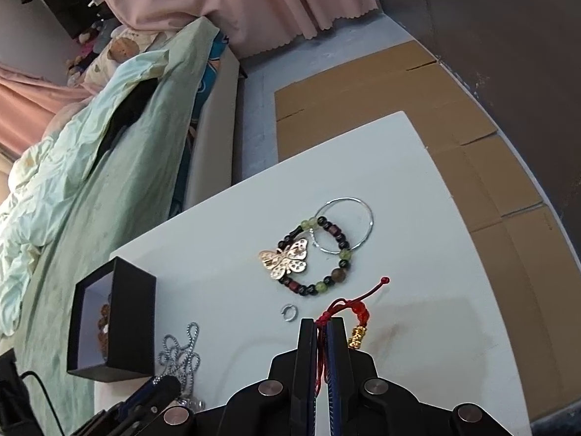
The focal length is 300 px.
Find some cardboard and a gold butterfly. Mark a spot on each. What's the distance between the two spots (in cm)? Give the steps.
Cardboard: pixel (544, 302), depth ~ 49.2 cm
Gold butterfly: pixel (282, 261), depth ~ 24.2 cm
Gap across the image ~ 50.6 cm
Depth gap = 49.2 - 24.2 = 25.0 cm
Total distance = sqrt(gap across the image**2 + depth gap**2) = sqrt(50.6**2 + 25.0**2) = 56.4 cm
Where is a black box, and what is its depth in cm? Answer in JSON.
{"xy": [120, 286], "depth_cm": 25.7}
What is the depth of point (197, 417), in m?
0.067
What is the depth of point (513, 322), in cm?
50.8
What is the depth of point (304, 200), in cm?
26.7
